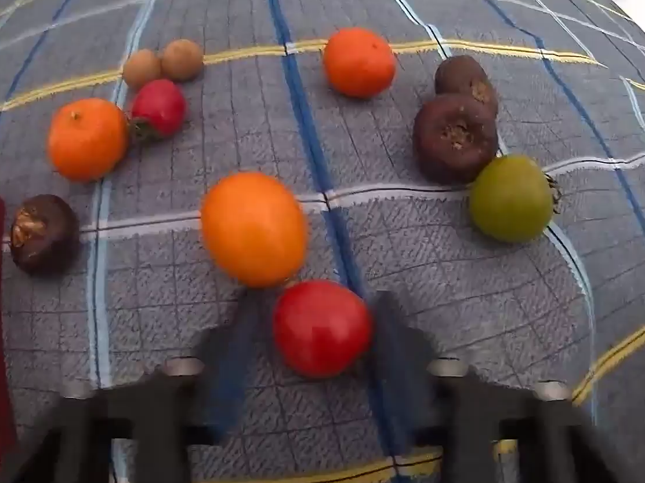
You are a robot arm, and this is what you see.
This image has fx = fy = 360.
Does the dark brown fruit at pixel (42, 234) fall inside the right half of the frame?
no
In this frame rotated by 180 degrees, is the small red tomato-like fruit at pixel (323, 329) to the left or right of the dark brown fruit at pixel (42, 234)?
left
A caption banner slides in from one edge of the photo. From which edge, top or bottom, must it come to cover the small red tomato-like fruit at pixel (323, 329) before the orange fruit at pixel (254, 228)?
bottom
Viewed upside down, would the orange fruit at pixel (254, 228) look higher in the photo than the small red tomato-like fruit at pixel (323, 329)?
no
